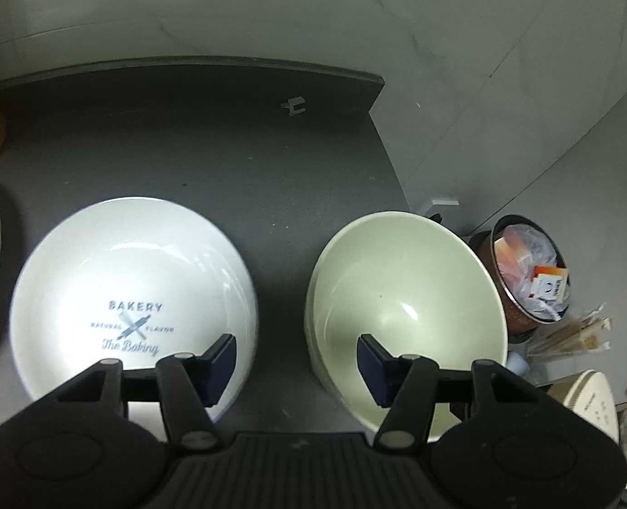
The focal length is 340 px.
How much is the distance from point [367, 180] to the white bowl at [129, 285], in cm?
Answer:
24.0 centimeters
From the camera's point of view, is the white bowl at [129, 285] more than 15 centimeters away?
Answer:
Yep
Judging by depth only, is the dark counter at [211, 148] nearer to the viewer than the pale green bowl at [406, 294]?
Answer:
Nope
Straight-line distance, the dark counter at [211, 148] to the pale green bowl at [406, 294], in cm?
Answer:
21.5 centimeters
For this photo, is point [385, 334] or point [218, 324] closer to the camera?
Answer:
Point [218, 324]
